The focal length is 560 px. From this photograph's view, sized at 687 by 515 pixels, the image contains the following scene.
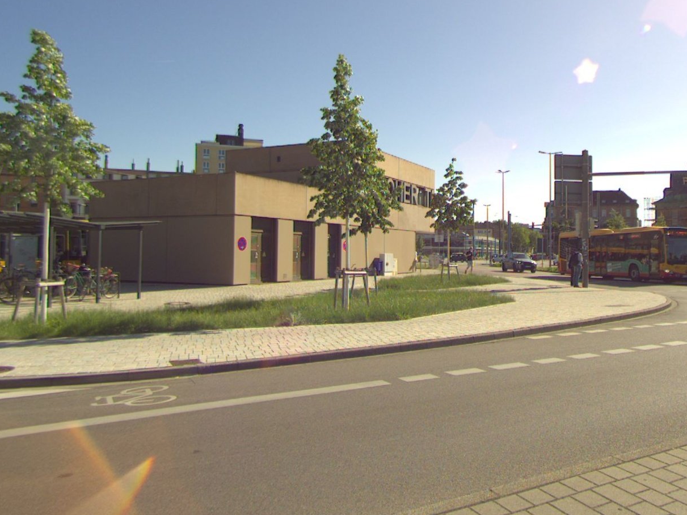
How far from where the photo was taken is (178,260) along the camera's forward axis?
25.3 m

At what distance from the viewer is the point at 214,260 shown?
24.2 meters

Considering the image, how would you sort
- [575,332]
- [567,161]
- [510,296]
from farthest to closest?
[567,161] → [510,296] → [575,332]

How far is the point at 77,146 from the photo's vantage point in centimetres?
1217

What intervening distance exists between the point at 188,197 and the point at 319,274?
7.90 meters

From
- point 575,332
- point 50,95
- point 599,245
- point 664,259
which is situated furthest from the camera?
point 599,245

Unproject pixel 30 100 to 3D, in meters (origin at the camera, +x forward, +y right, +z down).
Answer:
(11.44, -5.96, -2.92)

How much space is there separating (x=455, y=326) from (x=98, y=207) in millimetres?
22769

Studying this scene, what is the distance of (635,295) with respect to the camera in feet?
53.9

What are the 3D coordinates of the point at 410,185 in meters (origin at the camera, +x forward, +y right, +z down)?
(39.26, 4.80, -4.89)

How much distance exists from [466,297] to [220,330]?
7.78 m

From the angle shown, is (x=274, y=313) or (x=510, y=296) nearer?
(x=274, y=313)

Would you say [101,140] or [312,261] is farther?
[312,261]

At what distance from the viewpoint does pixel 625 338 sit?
28.6 ft

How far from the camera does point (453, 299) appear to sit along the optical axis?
1482cm

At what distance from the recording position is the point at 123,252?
27.2 meters

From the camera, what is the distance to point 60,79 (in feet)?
39.8

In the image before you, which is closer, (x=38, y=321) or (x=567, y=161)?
(x=38, y=321)

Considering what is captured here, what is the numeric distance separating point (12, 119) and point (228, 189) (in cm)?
1213

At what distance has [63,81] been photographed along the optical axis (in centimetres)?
1254

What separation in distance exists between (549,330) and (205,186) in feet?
59.2

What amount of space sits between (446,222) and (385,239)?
10681 millimetres

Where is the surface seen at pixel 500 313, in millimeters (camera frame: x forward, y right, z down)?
(11967, 3451, 1195)
